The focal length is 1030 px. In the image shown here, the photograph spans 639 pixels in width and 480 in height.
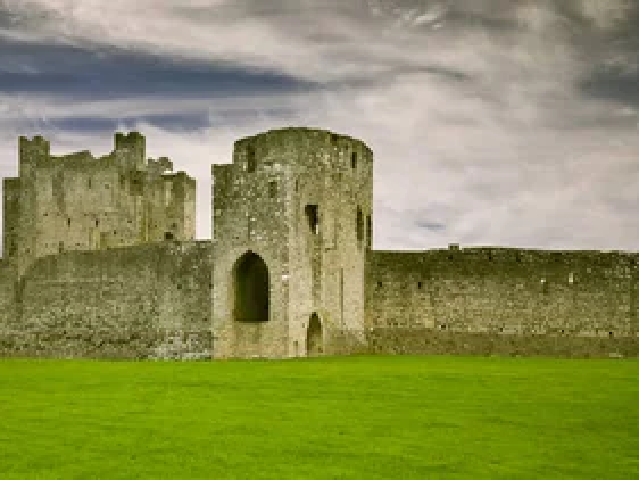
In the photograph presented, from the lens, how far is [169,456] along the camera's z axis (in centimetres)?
1148

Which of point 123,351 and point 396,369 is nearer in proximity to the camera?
point 396,369

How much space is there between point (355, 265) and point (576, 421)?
679 inches

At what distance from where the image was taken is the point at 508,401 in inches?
650

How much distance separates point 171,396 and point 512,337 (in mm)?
16717

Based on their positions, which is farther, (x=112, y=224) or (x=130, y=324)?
(x=112, y=224)

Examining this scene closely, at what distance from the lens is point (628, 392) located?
59.3ft

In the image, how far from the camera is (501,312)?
1254 inches

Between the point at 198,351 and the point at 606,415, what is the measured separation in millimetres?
15753

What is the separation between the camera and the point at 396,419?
1443cm

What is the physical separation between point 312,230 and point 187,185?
873 inches

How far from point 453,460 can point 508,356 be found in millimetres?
20352

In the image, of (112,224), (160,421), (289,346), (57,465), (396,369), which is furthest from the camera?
(112,224)

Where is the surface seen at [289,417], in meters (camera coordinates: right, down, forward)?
(-0.42, 2.51, 14.63)

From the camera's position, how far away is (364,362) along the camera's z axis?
26.3 m

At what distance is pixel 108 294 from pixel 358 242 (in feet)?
25.6

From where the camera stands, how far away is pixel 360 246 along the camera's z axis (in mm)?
31679

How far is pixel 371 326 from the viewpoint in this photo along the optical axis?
31839 millimetres

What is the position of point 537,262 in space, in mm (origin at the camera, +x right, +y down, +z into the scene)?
(6567, 689, 32063)

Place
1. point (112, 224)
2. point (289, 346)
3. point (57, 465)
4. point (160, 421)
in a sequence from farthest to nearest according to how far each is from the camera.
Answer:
1. point (112, 224)
2. point (289, 346)
3. point (160, 421)
4. point (57, 465)

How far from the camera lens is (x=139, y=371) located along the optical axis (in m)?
22.9

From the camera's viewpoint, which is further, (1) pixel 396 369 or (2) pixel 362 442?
(1) pixel 396 369

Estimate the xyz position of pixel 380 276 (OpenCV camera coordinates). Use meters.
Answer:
(1.87, 1.12, 32.15)
